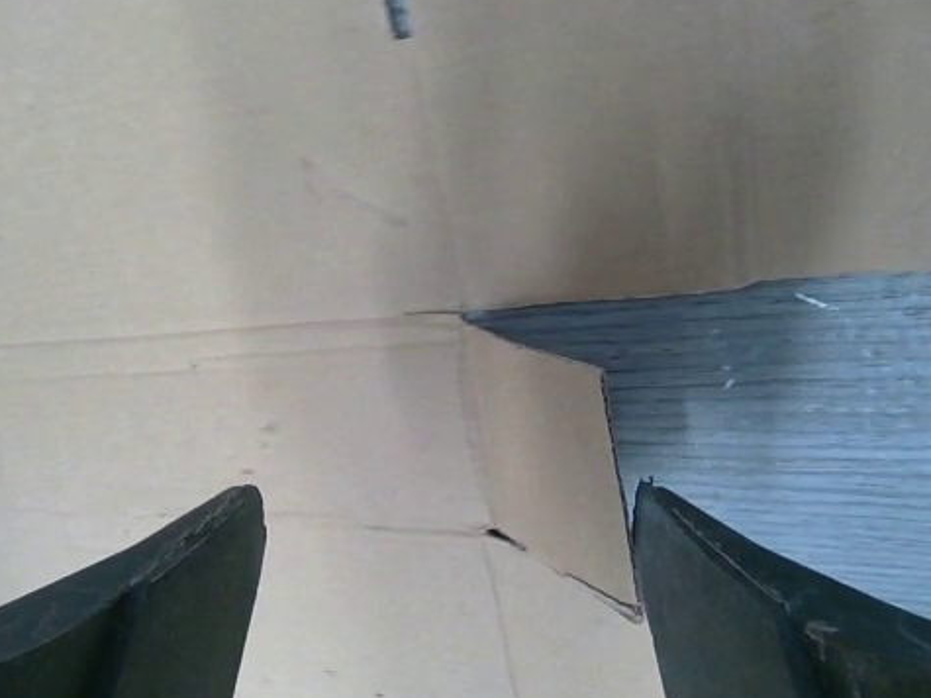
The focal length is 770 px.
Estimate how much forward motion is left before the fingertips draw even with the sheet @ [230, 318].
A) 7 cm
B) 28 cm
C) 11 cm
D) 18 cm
A) 7 cm
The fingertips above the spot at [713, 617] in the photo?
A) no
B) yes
B) yes
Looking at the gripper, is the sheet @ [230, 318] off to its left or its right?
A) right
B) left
B) left
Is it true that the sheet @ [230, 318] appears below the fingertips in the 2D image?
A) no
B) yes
A) no
